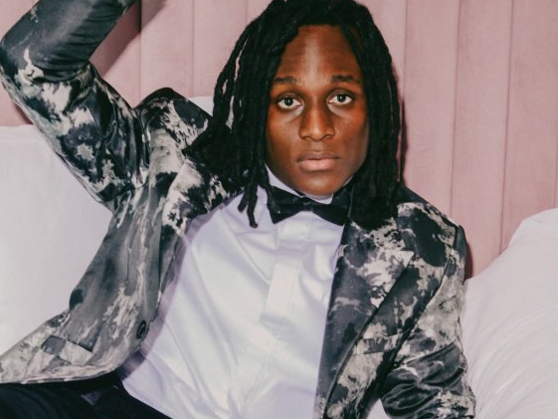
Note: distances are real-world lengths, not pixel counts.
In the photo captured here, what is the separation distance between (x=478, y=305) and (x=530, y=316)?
125 mm

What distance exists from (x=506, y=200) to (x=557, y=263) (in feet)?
0.69

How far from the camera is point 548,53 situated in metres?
1.92

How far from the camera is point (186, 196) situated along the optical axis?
4.87 ft

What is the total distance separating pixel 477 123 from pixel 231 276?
64cm

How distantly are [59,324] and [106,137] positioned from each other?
29cm

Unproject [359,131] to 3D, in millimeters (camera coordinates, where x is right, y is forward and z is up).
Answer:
(116, 1526, 114)

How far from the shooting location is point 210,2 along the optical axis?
183cm

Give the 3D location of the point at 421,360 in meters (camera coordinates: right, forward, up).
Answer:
(0.21, 1.52, -0.22)

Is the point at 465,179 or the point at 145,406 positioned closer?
the point at 145,406

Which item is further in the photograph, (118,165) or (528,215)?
(528,215)

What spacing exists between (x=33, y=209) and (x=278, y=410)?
492 millimetres

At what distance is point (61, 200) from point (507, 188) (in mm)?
848

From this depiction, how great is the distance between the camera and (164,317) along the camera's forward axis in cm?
154

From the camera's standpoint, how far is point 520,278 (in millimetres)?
1751

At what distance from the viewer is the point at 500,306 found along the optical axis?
1.71m

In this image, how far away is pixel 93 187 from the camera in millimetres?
1538

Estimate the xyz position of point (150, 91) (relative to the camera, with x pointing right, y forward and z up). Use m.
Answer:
(-0.23, 1.84, 0.22)

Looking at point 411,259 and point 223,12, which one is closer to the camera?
point 411,259

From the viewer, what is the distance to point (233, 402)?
1495 millimetres

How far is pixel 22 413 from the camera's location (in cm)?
124
